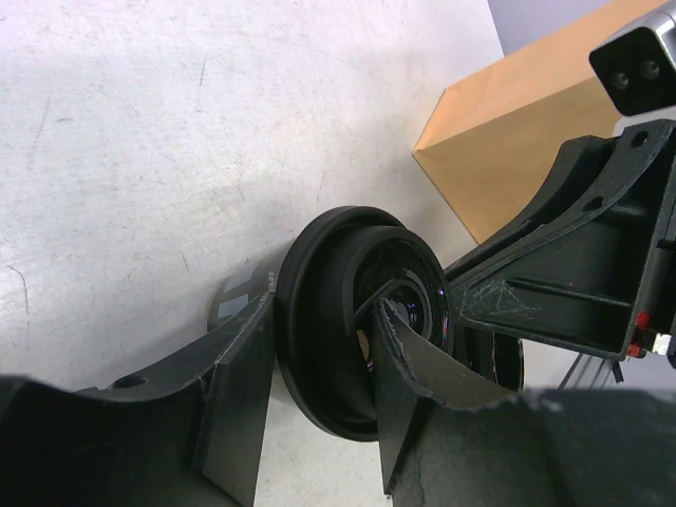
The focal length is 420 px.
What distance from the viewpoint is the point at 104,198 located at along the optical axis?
19.1cm

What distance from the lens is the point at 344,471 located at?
0.259m

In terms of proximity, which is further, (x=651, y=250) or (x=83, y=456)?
(x=651, y=250)

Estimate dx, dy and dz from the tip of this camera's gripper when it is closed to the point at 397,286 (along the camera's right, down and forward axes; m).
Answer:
(0.028, -0.007, 0.005)

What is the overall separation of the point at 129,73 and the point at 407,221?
215 millimetres

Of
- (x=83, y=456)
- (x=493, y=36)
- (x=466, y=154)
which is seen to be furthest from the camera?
(x=493, y=36)

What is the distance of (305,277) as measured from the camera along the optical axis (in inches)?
5.47

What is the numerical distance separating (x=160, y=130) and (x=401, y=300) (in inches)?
5.97

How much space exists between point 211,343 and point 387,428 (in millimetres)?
44

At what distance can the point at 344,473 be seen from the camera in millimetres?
259

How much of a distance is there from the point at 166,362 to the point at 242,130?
0.616 ft

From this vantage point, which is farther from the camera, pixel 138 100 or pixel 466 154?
pixel 466 154

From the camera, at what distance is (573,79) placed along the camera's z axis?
264 millimetres

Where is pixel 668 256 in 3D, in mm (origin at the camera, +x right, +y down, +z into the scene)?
(137, -1, 169)

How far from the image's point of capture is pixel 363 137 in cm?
31.4

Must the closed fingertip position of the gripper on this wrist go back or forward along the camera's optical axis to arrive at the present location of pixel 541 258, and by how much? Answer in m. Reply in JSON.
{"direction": "forward", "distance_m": 0.029}

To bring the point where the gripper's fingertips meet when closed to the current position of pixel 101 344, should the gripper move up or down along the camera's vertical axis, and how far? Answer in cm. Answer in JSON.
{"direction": "down", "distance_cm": 2.1}

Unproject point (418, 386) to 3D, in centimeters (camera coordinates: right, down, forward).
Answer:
(1.5, 2.2, 7.3)

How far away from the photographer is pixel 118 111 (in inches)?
7.88

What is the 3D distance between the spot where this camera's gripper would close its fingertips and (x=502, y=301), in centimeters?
8.4

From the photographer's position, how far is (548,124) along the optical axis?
11.07 inches

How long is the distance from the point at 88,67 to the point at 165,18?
0.055 meters

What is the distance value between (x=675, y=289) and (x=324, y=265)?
14.8 cm

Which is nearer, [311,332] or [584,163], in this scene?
[311,332]

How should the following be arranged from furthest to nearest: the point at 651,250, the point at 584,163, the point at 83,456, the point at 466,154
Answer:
the point at 466,154
the point at 584,163
the point at 651,250
the point at 83,456

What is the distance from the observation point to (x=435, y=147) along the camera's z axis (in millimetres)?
334

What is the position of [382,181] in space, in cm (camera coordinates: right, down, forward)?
(3.6, -6.0, 32.1)
